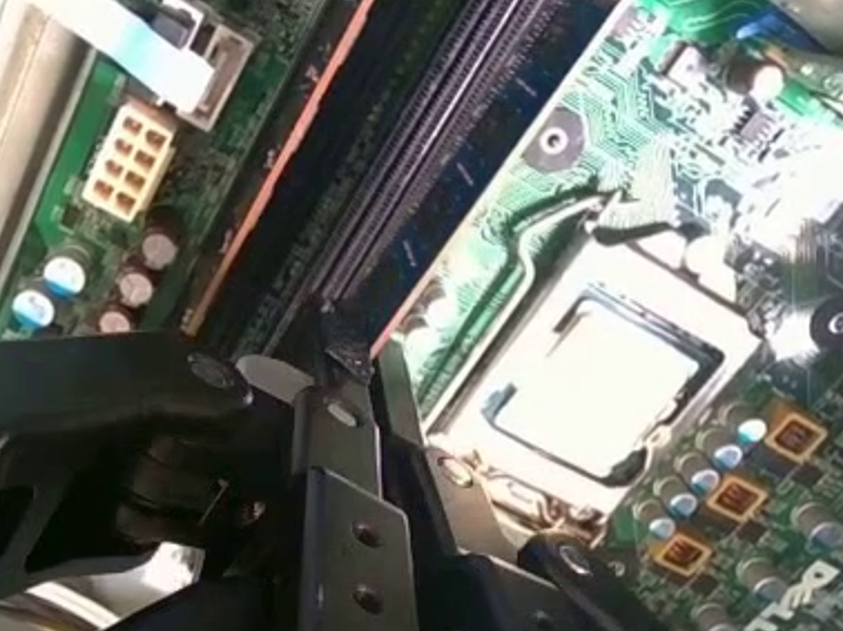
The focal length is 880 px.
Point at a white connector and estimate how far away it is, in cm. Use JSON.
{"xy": [137, 154], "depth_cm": 15.7}
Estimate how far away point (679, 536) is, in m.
0.20
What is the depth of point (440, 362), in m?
0.19
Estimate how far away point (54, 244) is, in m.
0.17
